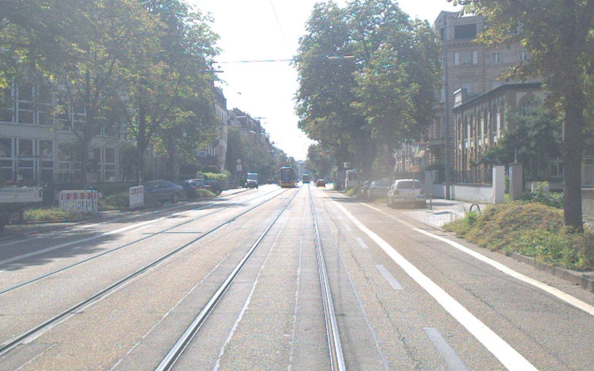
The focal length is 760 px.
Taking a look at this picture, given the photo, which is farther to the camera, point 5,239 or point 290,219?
point 290,219

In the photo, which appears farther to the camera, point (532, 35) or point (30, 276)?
point (532, 35)

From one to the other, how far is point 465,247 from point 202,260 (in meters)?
6.24

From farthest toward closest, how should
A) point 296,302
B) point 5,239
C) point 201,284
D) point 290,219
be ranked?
point 290,219 > point 5,239 > point 201,284 > point 296,302

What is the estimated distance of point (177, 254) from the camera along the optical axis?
1569 cm

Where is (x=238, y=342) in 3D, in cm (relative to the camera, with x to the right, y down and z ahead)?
(-56, 145, 736)

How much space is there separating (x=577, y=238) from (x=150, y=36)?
28783mm

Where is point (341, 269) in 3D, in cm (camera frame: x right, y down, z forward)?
(77, 137, 1305)

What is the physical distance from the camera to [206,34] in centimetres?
5220

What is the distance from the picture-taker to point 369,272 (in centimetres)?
1242

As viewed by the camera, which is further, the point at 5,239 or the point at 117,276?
the point at 5,239

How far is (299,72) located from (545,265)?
5233 cm

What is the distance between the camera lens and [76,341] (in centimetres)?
753

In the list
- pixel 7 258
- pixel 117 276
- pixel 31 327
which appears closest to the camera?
pixel 31 327

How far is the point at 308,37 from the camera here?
203ft

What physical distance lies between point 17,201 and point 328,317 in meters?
15.0

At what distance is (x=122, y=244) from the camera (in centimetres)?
1829

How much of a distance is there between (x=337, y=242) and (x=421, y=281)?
6687 millimetres

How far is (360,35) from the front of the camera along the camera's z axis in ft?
214

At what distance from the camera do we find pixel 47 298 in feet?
33.6

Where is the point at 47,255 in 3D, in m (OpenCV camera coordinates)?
(-5.19, 1.39, 15.90)

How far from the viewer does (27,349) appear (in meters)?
7.15

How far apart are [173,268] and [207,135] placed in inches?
2217
